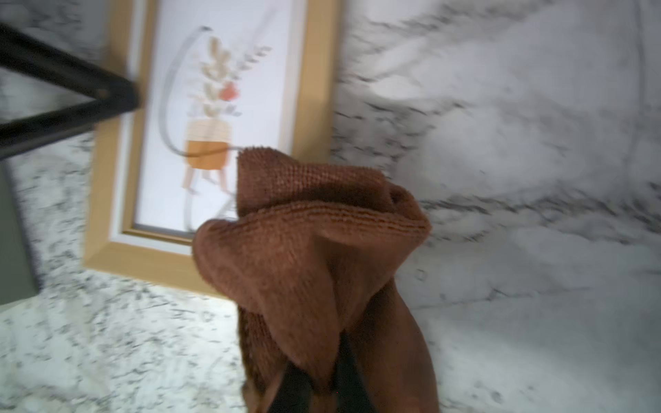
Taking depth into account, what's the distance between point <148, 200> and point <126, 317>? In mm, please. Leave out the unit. 80
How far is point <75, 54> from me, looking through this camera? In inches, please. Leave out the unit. 6.7
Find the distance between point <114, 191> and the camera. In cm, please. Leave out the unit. 14.1
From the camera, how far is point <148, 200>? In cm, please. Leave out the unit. 14.9
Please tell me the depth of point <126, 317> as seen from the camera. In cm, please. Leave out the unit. 15.9
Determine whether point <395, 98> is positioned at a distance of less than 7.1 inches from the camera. yes
